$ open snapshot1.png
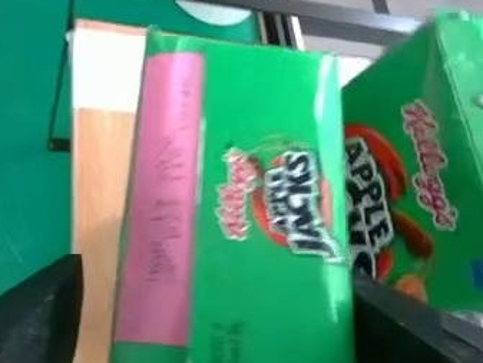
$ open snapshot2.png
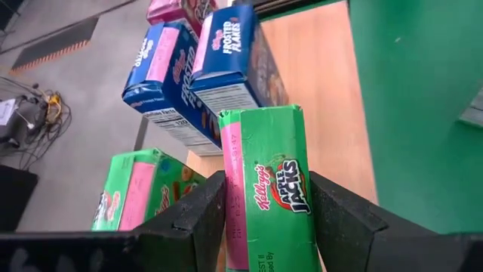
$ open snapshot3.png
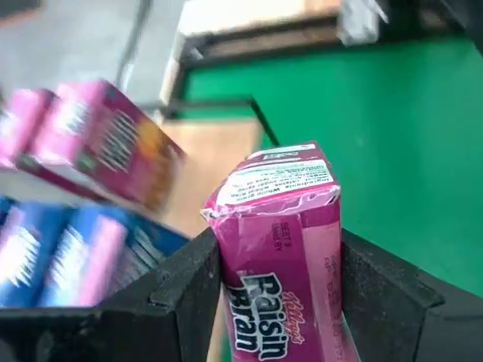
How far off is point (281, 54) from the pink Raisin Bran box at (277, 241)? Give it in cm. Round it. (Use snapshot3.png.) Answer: 51 cm
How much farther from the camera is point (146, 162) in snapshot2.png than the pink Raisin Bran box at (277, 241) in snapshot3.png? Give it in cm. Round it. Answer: 5 cm
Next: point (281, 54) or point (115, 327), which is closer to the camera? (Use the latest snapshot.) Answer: point (115, 327)
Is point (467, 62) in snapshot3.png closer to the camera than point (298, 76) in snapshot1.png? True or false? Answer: false
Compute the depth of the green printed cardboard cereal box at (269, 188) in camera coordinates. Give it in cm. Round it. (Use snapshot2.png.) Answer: 9 cm
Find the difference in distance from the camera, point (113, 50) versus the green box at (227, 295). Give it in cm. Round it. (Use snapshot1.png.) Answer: 15 cm
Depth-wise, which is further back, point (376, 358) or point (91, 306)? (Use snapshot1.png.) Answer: point (91, 306)
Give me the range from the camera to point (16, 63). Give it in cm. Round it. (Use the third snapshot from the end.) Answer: 36 cm
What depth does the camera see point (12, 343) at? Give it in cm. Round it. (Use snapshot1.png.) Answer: 6 cm
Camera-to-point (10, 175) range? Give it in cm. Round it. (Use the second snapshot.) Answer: 182 cm
